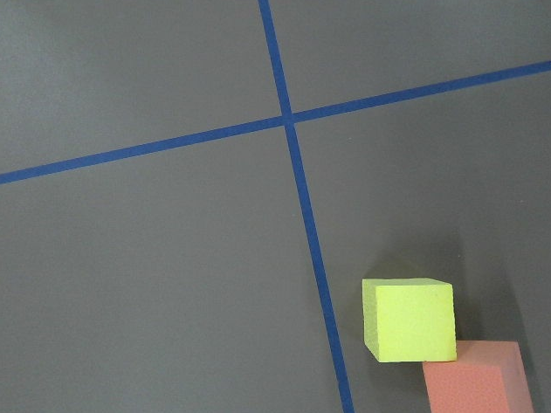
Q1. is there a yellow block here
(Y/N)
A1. Y

